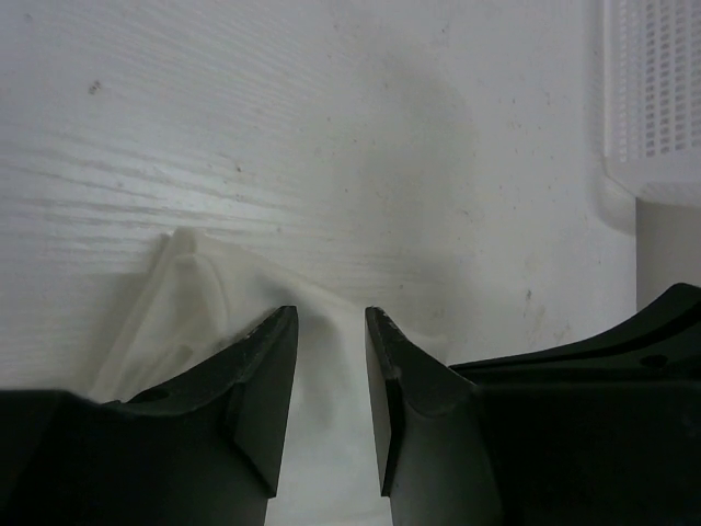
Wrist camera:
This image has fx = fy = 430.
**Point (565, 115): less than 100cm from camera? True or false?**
true

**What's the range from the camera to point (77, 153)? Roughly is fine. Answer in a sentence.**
Point (77, 153) has a depth from the camera of 13cm.

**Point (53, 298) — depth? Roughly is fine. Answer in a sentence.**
Point (53, 298) lies at roughly 13cm from the camera.

